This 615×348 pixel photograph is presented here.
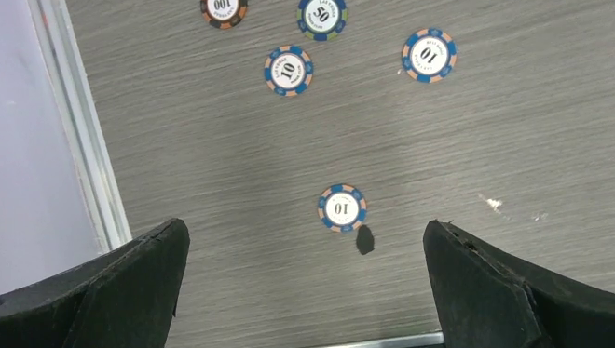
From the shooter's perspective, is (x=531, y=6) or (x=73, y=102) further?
(x=73, y=102)

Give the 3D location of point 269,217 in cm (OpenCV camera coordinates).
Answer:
(-3.3, 3.8, 35.3)

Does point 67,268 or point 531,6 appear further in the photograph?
point 67,268

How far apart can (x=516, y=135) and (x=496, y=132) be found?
0.050ft

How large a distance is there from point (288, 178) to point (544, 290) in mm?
274

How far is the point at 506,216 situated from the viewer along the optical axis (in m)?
0.312

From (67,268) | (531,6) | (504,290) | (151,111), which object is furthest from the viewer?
(67,268)

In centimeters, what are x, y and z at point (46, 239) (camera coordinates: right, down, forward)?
(-24.4, 6.2, 38.1)

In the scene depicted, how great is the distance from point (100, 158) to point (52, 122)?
65mm

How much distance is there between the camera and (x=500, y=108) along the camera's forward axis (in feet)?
0.988

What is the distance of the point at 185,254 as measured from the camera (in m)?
0.144

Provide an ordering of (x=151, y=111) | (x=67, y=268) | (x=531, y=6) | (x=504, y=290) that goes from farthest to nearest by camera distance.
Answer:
(x=67, y=268) > (x=151, y=111) > (x=531, y=6) > (x=504, y=290)

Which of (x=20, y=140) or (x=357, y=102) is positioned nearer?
(x=357, y=102)

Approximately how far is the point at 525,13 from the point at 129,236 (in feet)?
1.265

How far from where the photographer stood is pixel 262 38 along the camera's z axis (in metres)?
0.331

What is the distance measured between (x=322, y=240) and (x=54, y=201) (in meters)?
0.264

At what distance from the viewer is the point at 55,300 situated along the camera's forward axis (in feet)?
0.245

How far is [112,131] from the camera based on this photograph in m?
0.372

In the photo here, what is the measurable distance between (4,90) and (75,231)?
143 mm

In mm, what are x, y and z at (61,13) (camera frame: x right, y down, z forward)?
(-220, -144, 365)

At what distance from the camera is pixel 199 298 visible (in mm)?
380

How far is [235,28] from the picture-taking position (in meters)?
0.334

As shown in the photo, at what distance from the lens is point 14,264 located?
347mm
